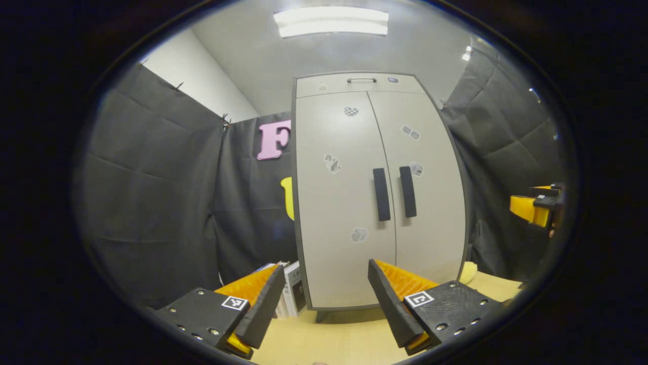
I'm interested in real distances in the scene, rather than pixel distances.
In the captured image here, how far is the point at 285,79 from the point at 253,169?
1842 millimetres

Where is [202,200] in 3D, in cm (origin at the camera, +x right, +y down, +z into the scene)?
(-76.6, 11.3, 82.9)

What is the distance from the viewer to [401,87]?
0.49 metres

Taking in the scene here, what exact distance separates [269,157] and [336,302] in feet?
3.37

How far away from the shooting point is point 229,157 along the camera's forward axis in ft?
3.43

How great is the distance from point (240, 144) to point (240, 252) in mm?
900

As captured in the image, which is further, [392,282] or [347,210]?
[347,210]

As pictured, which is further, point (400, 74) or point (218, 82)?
point (218, 82)

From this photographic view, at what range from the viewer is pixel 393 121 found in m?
0.47

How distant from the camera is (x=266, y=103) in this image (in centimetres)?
241.9

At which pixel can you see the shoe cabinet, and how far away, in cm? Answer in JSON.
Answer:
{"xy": [377, 192], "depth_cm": 39.7}

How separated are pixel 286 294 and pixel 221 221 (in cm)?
72.1

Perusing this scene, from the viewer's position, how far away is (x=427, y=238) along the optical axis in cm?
39.2

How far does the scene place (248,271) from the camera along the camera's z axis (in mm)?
902

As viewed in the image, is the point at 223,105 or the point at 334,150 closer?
the point at 334,150

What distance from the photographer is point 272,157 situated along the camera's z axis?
1076mm

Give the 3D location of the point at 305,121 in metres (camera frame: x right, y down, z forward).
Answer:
(-0.057, -0.243, 0.506)

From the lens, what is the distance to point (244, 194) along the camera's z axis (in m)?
1.01

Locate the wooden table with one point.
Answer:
(329, 340)
